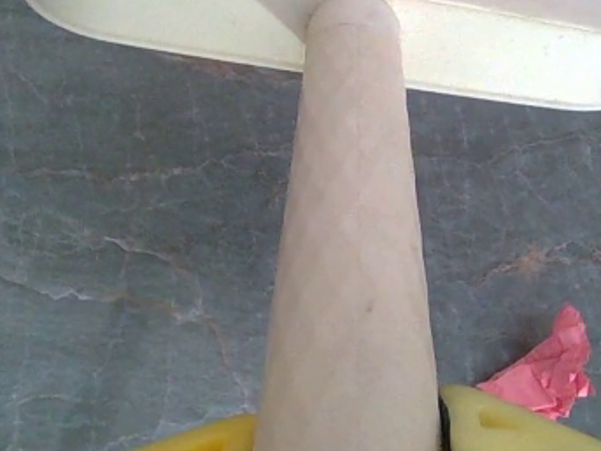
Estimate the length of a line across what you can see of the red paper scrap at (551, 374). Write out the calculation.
Physical size ≈ 2.5 cm
Edges: (531, 352), (576, 401)
Size in pixels = √((576 − 531)² + (401 − 352)²) = 67 px
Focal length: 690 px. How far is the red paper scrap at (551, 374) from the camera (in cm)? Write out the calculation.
Depth = focal length × physical size / size in pixels = 690 × 2.5 / 67 = 25.7 cm
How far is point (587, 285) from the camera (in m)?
0.32
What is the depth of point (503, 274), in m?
0.30
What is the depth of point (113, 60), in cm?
26.2
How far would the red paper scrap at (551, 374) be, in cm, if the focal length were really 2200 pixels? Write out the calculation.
Depth = focal length × physical size / size in pixels = 2200 × 2.5 / 67 = 82.1 cm
